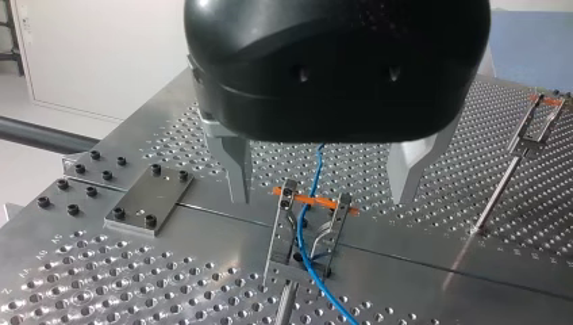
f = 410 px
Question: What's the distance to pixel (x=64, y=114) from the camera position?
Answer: It's roughly 1.80 meters from the lens.

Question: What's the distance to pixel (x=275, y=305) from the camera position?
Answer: It's roughly 0.34 meters from the lens.

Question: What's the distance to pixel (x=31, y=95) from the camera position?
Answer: It's roughly 1.81 meters from the lens.

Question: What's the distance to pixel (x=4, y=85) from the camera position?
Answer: It's roughly 1.92 meters from the lens.

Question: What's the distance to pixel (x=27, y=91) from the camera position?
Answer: It's roughly 1.92 meters from the lens.

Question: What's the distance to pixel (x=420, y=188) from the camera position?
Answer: It's roughly 0.52 meters from the lens.

